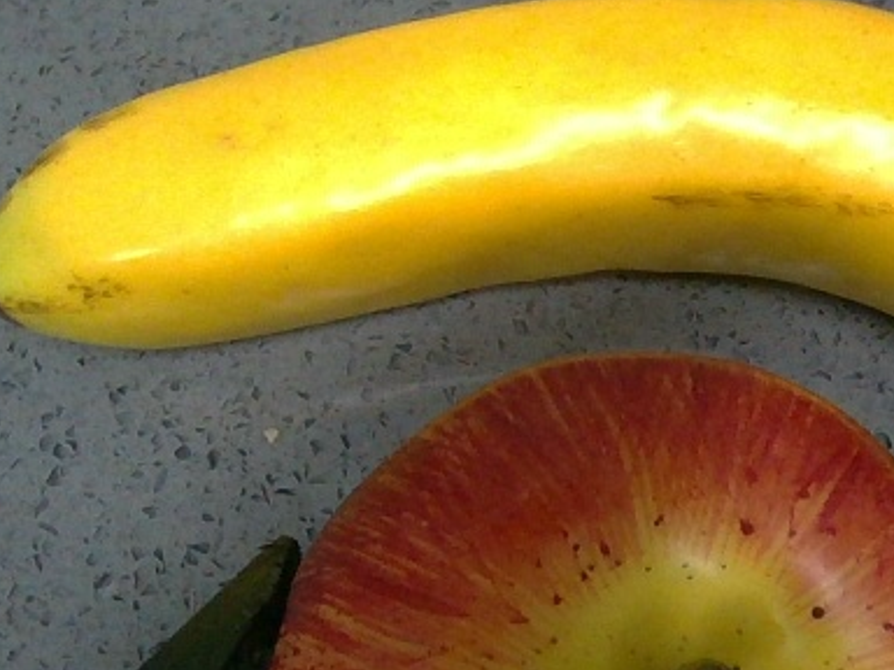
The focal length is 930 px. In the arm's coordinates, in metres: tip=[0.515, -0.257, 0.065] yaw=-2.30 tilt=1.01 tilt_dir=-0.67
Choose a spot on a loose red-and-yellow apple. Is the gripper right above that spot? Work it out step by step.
Loose red-and-yellow apple: pixel (653, 647)
Spot straight below the gripper: (601, 553)
Error right in the picture ≈ 0.003 m
Error up in the picture ≈ -0.015 m
Picture right, in the arm's axes = (cos(yaw), sin(yaw)) = (cos(-2.30), sin(-2.30)) = (-0.666, -0.746)
Picture up, in the arm's axes = (-sin(yaw), cos(yaw)) = (0.746, -0.666)
Move = error right × picture right + error up × picture up = 0.003 × (-0.666, -0.746) + (-0.015) × (0.746, -0.666) = (-0.013, 0.008) m
Goal = tip + move = (0.515, -0.257) + (-0.013, 0.008) = (0.502, -0.249) m
Distance to move = √((-0.013)² + 0.008²) = 0.015 m
Lined up (within 0.02 m)? 0.015 < 0.02, so yes
